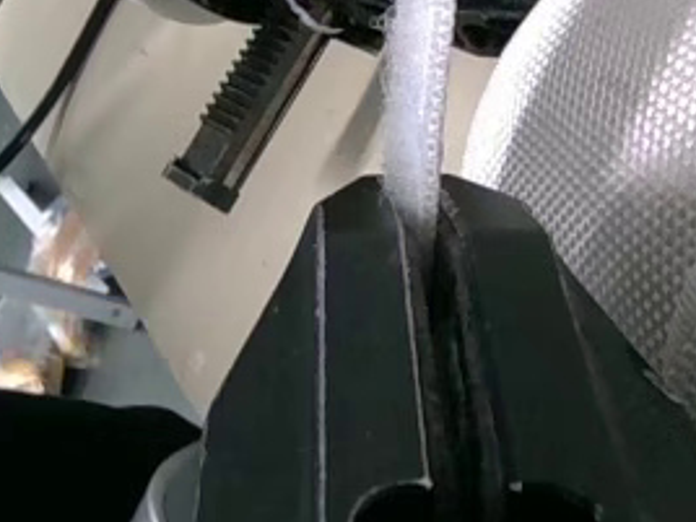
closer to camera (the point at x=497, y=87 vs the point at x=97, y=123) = point at x=497, y=87
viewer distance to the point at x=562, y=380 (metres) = 0.066
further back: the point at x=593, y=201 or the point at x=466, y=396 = point at x=593, y=201
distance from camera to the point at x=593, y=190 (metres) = 0.104
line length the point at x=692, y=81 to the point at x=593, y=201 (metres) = 0.015
